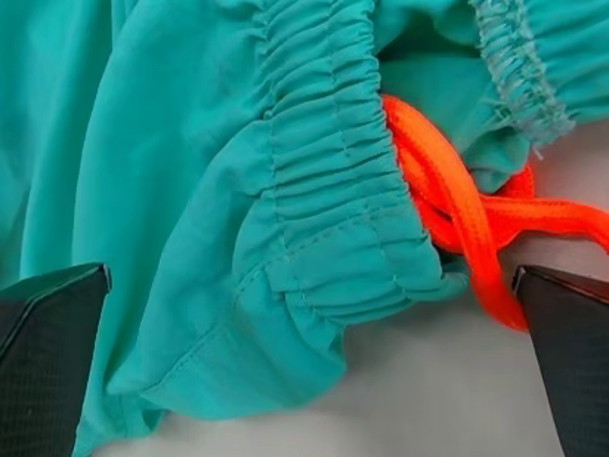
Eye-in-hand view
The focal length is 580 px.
is the orange drawstring @ x=503, y=229 closer than 12cm to the camera
Answer:
Yes
Compared with the spot at x=547, y=45, is the spot at x=461, y=371 farther from the camera?
Answer:
Yes
What is the Euclidean distance between the spot at x=438, y=416 and the orange drawstring @ x=503, y=229, in centimetres? Round it. Just the number.
Answer:
4
Which sits in front relative to the camera, the spot at x=467, y=92 or the spot at x=438, y=416?
Answer:
spot at x=467, y=92
Please compute the straight-line distance between the spot at x=371, y=232 and the spot at x=495, y=423. Answer in centimetres. Round it. Just the number.
Answer:
4
For this image, determine the depth of the spot at x=371, y=232. Answer in centimetres. Round it. Just the number.
Answer:
10
distance camera the spot at x=321, y=382
Answer in centimetres. Round it. Just the number.
Answer:
12
Tell me the distance from the viewpoint to the spot at x=495, y=423. Answer in centimetres. Round it. Just the number.
Answer:
11
